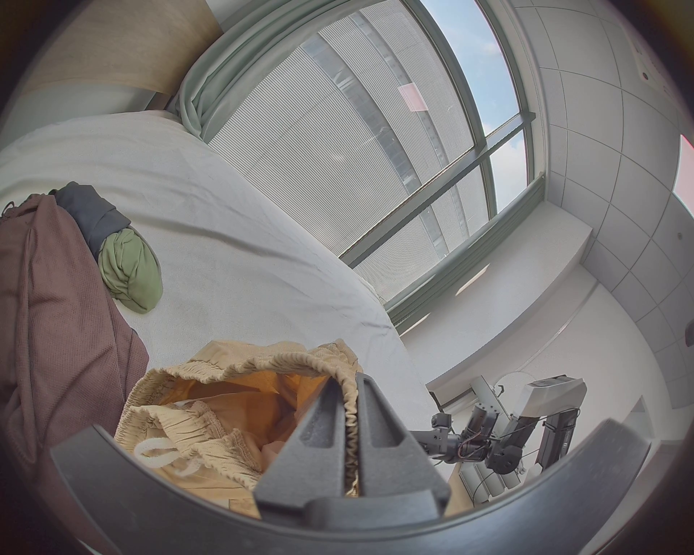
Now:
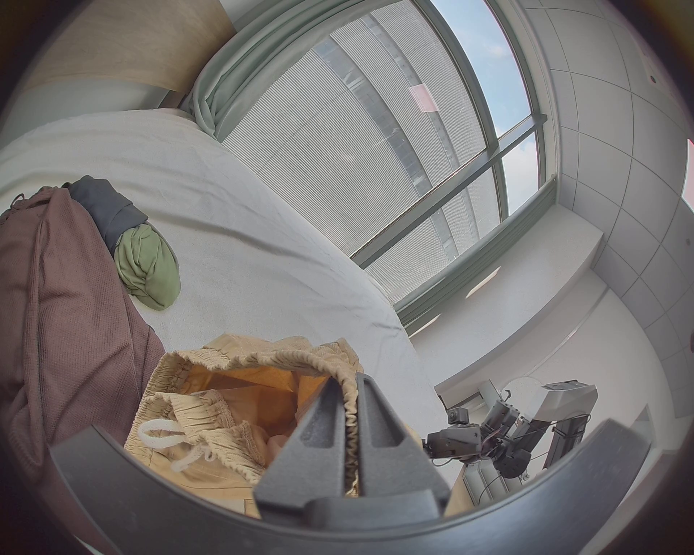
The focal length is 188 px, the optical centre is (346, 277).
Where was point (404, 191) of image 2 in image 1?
[394, 190]
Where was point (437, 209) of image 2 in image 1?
[427, 207]
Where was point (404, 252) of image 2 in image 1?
[393, 251]
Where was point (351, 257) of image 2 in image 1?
[340, 257]
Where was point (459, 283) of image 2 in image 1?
[449, 280]
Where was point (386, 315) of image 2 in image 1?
[375, 314]
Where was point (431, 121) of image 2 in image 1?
[421, 120]
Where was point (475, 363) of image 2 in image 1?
[467, 360]
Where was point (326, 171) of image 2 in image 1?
[313, 171]
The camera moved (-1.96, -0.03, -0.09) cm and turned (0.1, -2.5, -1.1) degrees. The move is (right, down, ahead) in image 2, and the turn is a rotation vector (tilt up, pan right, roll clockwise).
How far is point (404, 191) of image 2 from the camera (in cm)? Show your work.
In image 1: (394, 190)
Lens distortion: too large to triangulate
Depth ≈ 136.1 cm
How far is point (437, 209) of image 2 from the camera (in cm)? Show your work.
In image 1: (427, 207)
Lens distortion: too large to triangulate
Depth ≈ 136.8 cm
